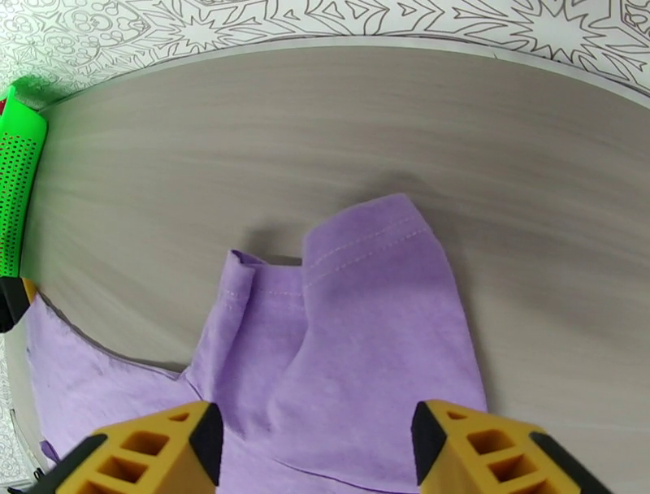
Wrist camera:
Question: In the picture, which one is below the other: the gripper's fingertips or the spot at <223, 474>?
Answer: the spot at <223, 474>

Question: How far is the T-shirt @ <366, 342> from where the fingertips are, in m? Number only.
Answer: 0.054

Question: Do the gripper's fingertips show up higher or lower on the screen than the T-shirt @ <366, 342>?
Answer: lower

